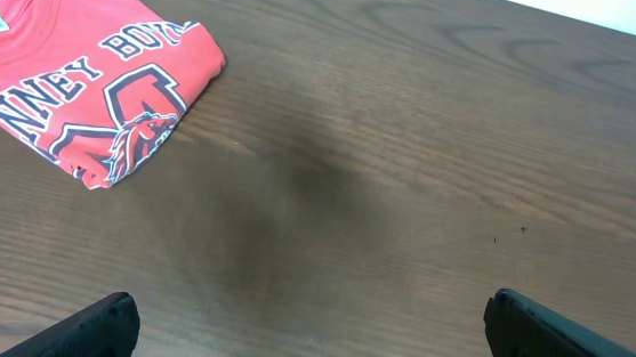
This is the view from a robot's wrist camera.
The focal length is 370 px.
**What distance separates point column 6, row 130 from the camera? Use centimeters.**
34.6 centimeters.

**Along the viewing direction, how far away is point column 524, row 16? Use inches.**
Depth: 21.9 inches.

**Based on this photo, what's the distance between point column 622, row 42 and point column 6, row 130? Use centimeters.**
Just about 81.4 centimeters.

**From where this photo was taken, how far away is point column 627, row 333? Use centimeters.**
36.3 centimeters.

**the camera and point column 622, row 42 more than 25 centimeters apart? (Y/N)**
Y

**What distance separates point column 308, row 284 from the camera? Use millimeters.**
Roughly 329 millimeters.

